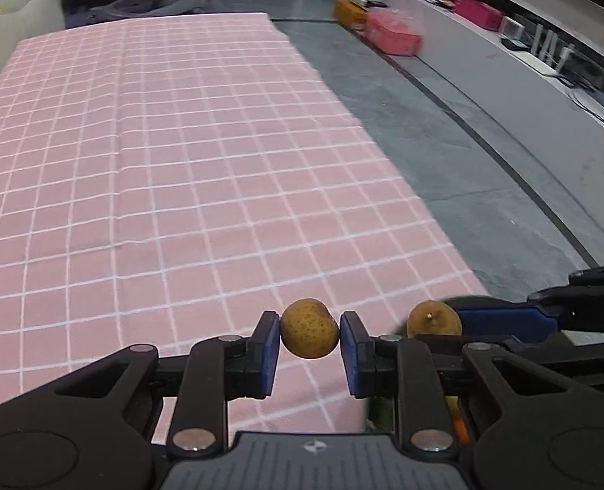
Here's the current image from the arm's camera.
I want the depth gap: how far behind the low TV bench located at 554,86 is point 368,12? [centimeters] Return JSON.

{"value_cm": 68}

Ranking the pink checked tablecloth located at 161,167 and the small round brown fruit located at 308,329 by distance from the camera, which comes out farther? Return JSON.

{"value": "pink checked tablecloth"}

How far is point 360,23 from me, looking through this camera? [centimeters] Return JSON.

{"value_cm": 202}

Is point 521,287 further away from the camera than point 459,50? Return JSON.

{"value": false}

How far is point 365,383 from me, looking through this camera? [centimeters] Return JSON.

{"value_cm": 10}

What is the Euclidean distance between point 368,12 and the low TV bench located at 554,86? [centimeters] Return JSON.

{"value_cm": 111}

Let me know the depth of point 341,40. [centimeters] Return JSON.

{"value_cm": 191}

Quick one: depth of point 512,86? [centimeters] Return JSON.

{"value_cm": 141}

